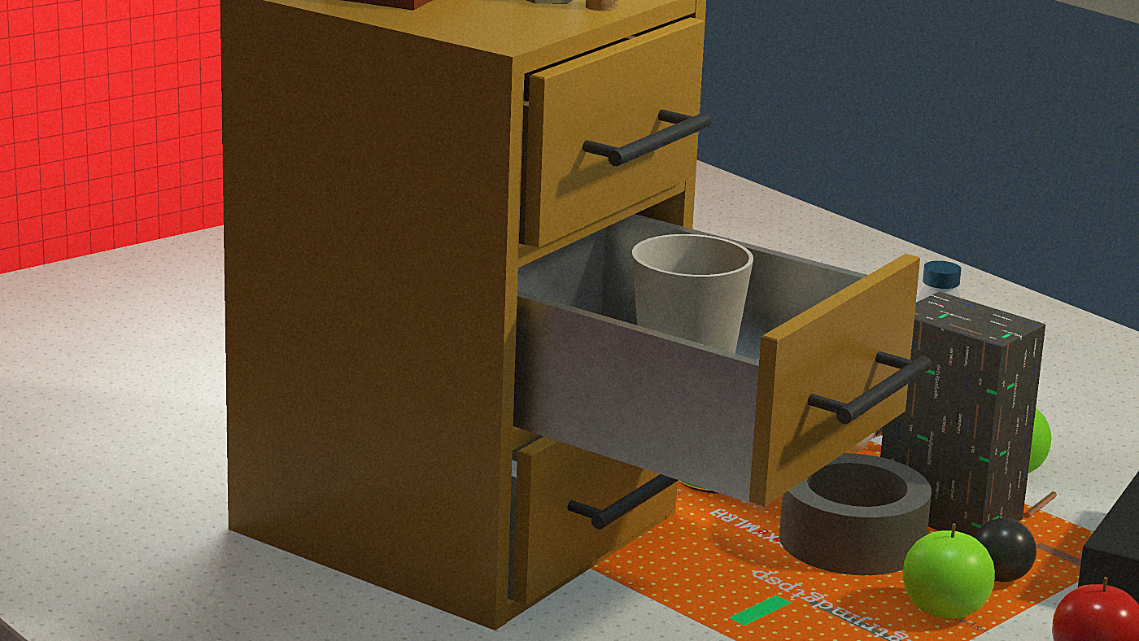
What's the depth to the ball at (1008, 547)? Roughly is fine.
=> 1.8 metres
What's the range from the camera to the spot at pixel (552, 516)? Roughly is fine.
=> 1.7 metres
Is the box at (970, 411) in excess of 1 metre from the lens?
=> yes
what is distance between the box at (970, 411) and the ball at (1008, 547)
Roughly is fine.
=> 0.1 metres
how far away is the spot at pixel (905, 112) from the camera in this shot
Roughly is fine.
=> 6.2 metres
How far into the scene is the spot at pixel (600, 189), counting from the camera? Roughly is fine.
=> 1.7 metres
